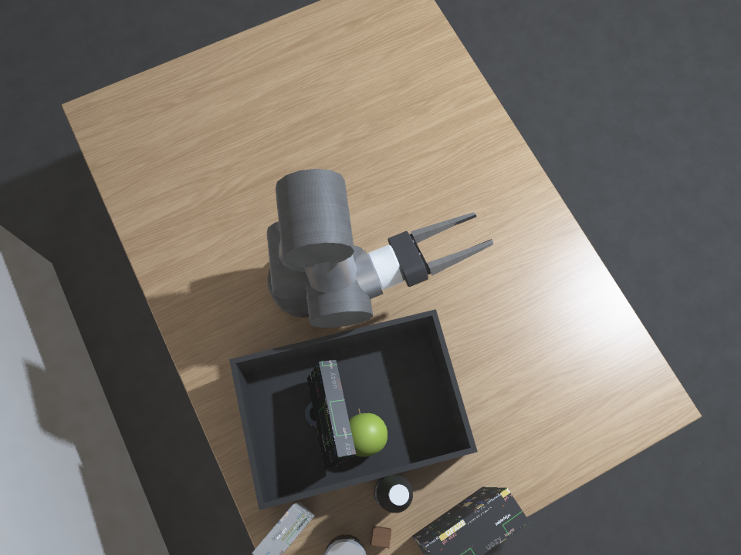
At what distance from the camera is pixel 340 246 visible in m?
0.988

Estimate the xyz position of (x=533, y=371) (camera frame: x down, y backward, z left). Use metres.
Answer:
(0.184, -1.309, -0.320)

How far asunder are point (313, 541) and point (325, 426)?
0.216m

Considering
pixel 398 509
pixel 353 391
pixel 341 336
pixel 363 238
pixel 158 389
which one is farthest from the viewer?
pixel 158 389

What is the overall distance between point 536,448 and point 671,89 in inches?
63.43

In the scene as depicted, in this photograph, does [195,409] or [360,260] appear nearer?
[360,260]

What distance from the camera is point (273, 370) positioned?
1.290 metres

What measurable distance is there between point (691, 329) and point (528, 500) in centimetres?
111.6

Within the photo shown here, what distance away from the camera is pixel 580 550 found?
186.7 centimetres

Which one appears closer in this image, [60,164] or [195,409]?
[195,409]

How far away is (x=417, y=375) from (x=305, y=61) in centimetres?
74.5

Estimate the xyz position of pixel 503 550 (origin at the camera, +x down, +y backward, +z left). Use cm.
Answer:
(76.2, -186.1, -37.1)

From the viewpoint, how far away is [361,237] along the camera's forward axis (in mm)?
1380

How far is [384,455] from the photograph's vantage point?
1250mm

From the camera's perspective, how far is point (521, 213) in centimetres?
140.7

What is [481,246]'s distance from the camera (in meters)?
1.139

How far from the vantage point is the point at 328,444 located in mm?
1167
